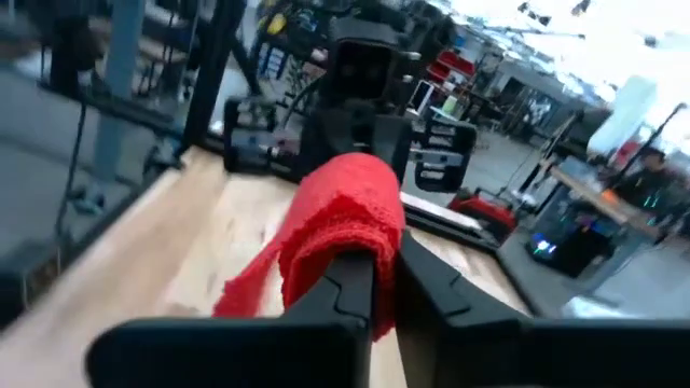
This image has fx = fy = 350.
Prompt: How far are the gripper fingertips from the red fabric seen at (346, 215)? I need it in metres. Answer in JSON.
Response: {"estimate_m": 0.02}

